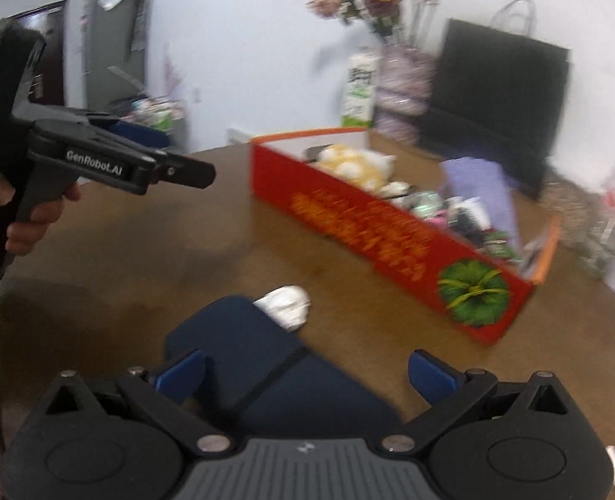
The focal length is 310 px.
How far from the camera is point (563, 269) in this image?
0.35 metres

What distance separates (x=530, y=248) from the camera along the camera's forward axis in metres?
0.34

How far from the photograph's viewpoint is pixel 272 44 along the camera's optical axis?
3.178 ft

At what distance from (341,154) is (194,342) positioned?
1.019ft

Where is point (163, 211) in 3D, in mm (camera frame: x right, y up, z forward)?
(-170, 47, 343)

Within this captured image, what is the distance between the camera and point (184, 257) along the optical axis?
0.904 ft

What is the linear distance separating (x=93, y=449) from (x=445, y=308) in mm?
250

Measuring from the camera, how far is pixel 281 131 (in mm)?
1084

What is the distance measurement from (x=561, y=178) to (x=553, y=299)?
0.25 m

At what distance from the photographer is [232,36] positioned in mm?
1129

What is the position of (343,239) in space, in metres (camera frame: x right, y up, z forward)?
(0.034, 0.011, 0.300)

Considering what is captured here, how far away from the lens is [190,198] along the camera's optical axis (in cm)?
37.4

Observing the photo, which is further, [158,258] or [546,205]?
[546,205]

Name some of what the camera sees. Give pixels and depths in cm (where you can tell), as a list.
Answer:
- tall grey cabinet-like panel (112,39): 180.6 cm
- dark doorway (49,52)

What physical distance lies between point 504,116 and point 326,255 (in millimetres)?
427

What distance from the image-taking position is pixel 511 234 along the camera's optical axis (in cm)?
32.7

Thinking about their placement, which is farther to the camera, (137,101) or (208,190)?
(137,101)
